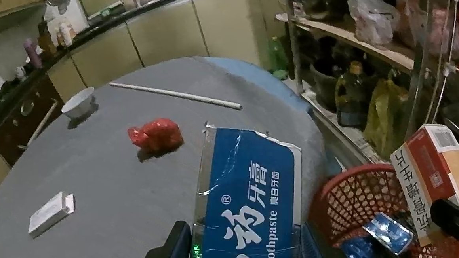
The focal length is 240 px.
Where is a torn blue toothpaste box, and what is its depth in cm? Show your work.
Position in the image: (250, 205)
Edges: (195, 208), (301, 219)
Size in the image = √((301 − 195)² + (219 − 208)²) = 107 px
Physical size ≈ 5.4 cm
Distance = focal length × physical size ÷ size in the image = 240 × 5.4 ÷ 107 = 12.1 cm
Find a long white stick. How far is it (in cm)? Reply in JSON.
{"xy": [184, 96], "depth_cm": 49.1}
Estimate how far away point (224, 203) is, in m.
0.115
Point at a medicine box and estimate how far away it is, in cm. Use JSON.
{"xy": [438, 178], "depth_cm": 12.8}
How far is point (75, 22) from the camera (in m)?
1.389
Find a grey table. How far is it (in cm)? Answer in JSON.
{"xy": [105, 194], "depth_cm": 34.2}
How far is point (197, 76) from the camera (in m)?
0.558
